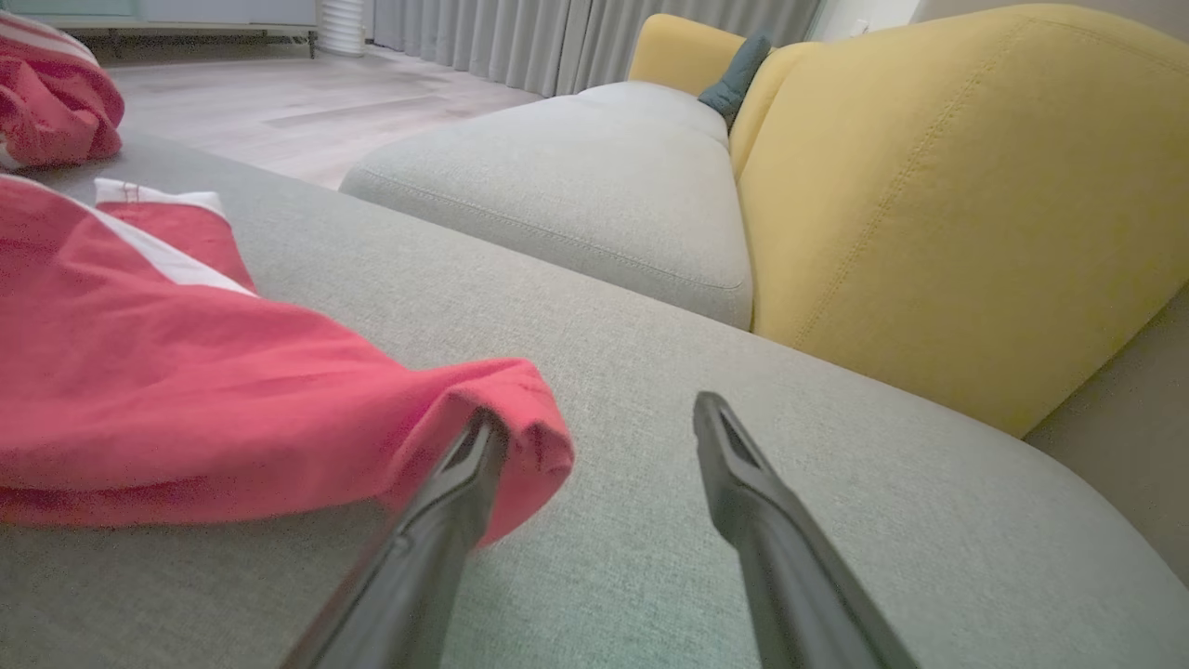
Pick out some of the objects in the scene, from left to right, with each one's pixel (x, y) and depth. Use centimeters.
1. gray curtain: [544, 47], 322.4 cm
2. dark teal pillow: [726, 97], 203.5 cm
3. yellow gray sofa: [972, 215], 38.4 cm

